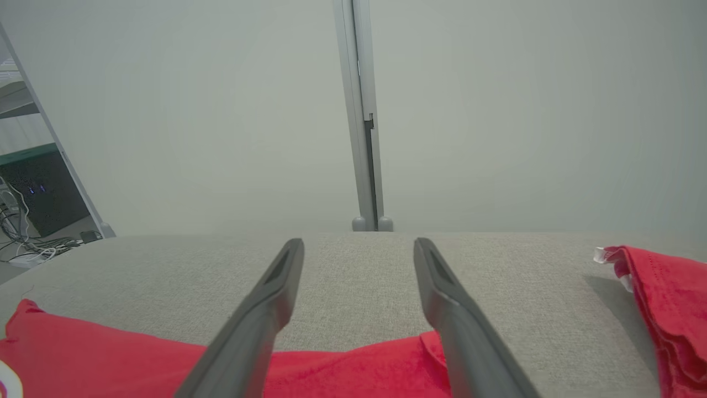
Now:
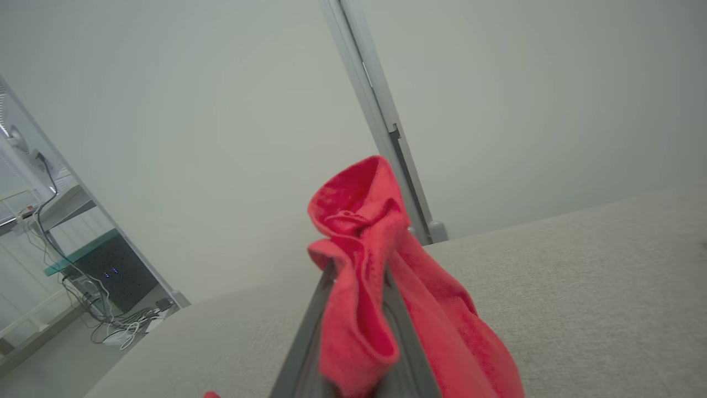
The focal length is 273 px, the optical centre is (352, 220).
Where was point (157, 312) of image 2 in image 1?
[79, 243]
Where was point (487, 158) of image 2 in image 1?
[445, 171]
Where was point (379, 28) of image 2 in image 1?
[379, 16]
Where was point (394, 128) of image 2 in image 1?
[370, 118]
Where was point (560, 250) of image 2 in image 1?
[473, 256]
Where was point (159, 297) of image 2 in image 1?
[86, 228]
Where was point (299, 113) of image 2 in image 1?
[281, 74]
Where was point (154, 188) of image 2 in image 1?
[107, 108]
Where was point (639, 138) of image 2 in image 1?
[574, 189]
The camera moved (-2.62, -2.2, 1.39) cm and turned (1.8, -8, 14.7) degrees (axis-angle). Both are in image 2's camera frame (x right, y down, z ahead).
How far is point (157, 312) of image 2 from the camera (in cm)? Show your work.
Match in image 1: (79, 243)
Lens distortion: too large to triangulate
Estimated depth ~ 141.7 cm
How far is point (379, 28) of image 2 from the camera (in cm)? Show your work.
Match in image 1: (379, 16)
Lens distortion: small
Corrected for the turn = (379, 16) rotated by (-1.8, 8, -14.7) degrees = (365, 22)
Shift in x = 365 - 379 = -14 px
Pixels from centre = 365 - 352 = 13 px
Depth = (focal length * move right - pixels from centre * move ahead) / shift = (273 * (-2.62) - 13 * 1.39) / (-14) = (-715.26 - 18.07) / (-14) = -733.33 / (-14) = 52.4 cm
